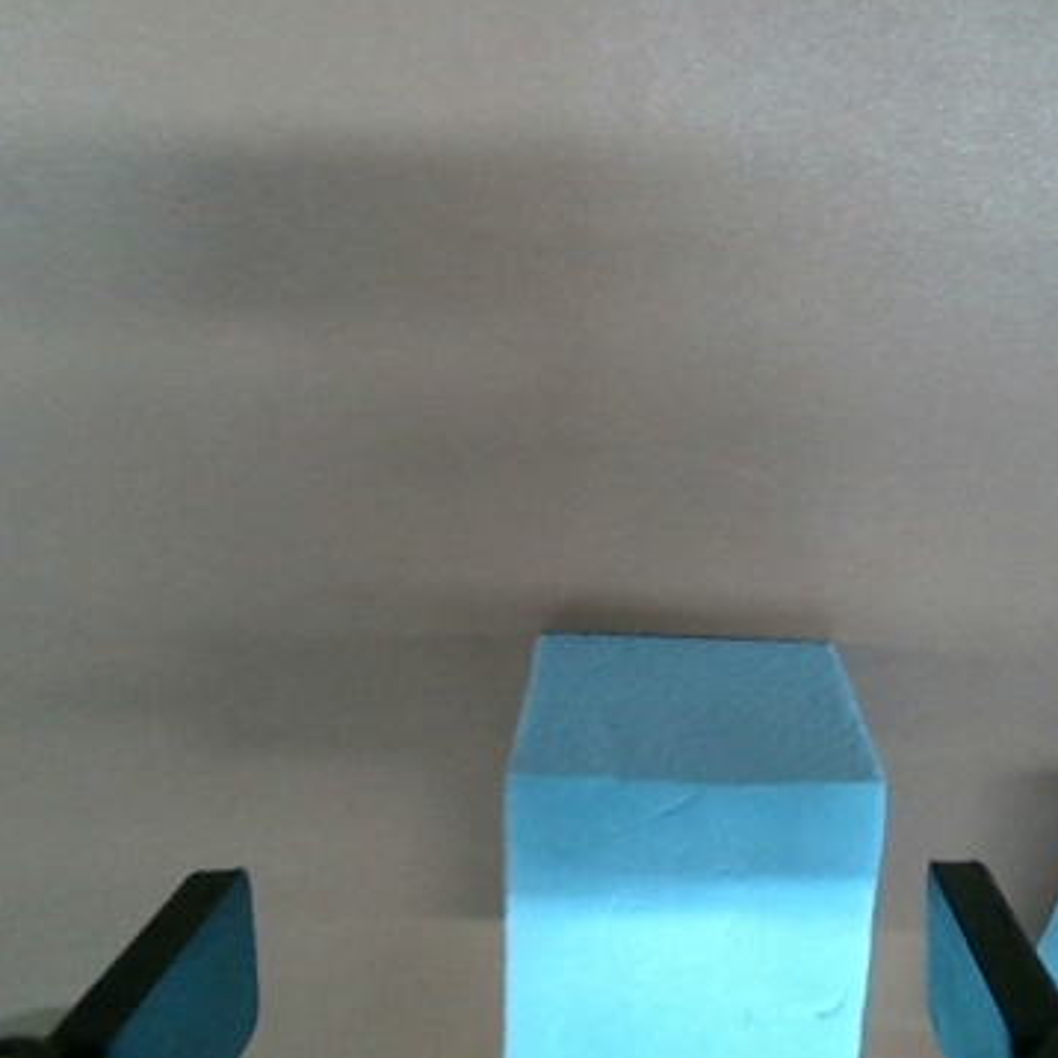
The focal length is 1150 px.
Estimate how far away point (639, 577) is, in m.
0.225
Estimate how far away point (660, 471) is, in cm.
21.9
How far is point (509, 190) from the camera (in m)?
0.206
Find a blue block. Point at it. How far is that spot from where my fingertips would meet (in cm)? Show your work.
Where the fingertips would meet: pixel (590, 885), depth ≈ 16.4 cm
Blue block: pixel (690, 908), depth ≈ 18.0 cm
Ahead = object depth - fingertip depth = 18.0 - 16.4 = 1.6 cm
Right of the fingertips ≈ 1.5 cm
Down from the fingertips ≈ 1.0 cm
Straight-line distance = √(ahead² + right² + down²) = √(1.6² + 1.5² + 1.0²) = 2.4 cm
